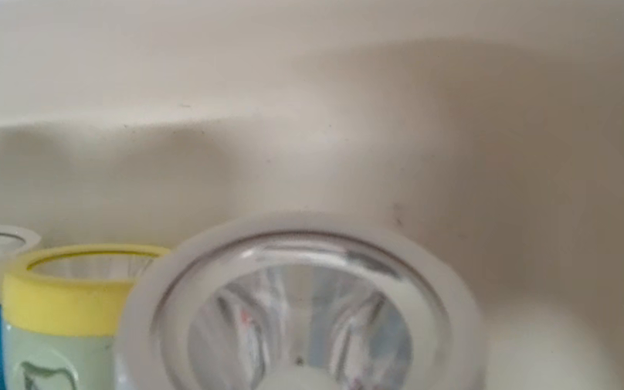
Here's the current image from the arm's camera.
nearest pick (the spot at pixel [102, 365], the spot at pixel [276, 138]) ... the spot at pixel [102, 365]
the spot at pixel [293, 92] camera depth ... 0.14 metres
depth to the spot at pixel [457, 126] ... 0.14 metres
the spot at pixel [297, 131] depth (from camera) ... 0.14 metres
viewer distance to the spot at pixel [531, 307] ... 0.13 metres
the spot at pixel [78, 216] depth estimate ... 0.16 metres
